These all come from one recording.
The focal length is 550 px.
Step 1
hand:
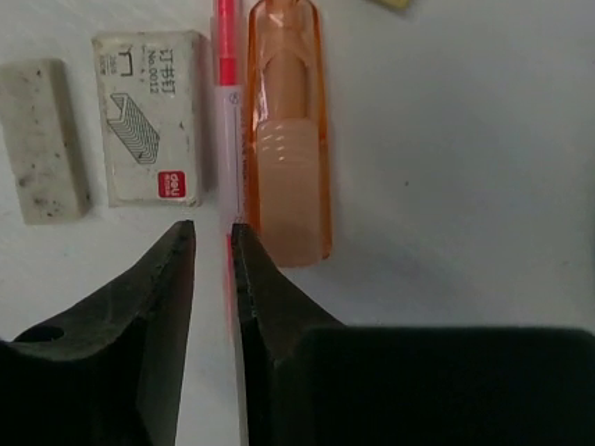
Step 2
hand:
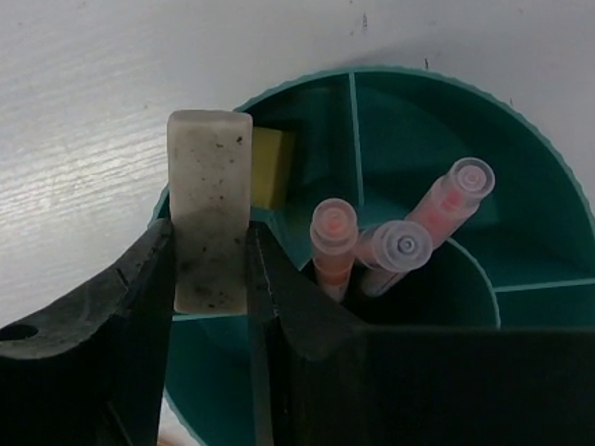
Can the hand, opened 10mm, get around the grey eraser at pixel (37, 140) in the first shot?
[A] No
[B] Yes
A
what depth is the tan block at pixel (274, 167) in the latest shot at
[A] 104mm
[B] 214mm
B
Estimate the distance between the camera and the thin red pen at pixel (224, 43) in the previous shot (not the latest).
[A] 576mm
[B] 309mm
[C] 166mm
C
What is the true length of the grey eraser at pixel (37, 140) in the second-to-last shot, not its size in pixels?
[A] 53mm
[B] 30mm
A
